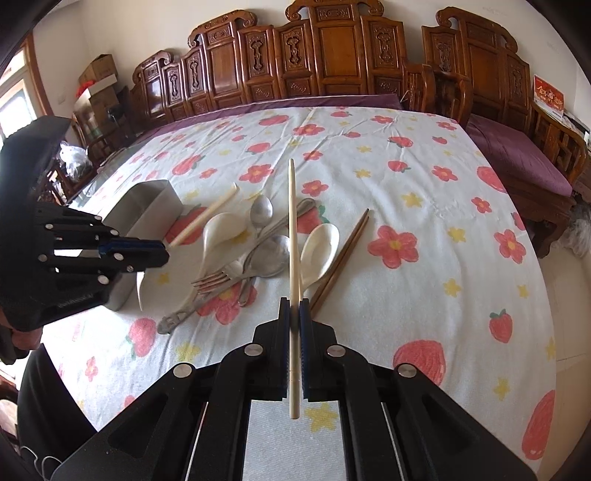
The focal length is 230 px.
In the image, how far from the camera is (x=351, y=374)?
66mm

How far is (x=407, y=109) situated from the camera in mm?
751

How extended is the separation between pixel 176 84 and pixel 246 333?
1.785 metres

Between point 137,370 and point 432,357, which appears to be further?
point 137,370

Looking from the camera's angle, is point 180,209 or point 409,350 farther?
point 180,209

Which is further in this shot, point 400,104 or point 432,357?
point 400,104

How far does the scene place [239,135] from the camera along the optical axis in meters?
0.489

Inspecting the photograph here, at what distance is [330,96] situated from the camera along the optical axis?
96.3 cm

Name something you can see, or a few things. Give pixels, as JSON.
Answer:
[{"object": "pale chopstick", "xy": [293, 229]}]

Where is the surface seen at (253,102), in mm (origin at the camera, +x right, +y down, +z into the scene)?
(-246, -883, 1150)

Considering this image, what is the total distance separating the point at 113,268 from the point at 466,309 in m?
0.291

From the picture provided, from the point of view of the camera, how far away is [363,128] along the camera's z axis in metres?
0.413

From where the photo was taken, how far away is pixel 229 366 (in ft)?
0.228

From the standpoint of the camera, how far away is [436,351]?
0.490ft

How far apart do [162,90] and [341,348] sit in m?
1.966

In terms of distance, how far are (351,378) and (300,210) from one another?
232 millimetres

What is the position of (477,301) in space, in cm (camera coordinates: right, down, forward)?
(17.9, 5.0, 16.4)

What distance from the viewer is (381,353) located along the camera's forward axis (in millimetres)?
160
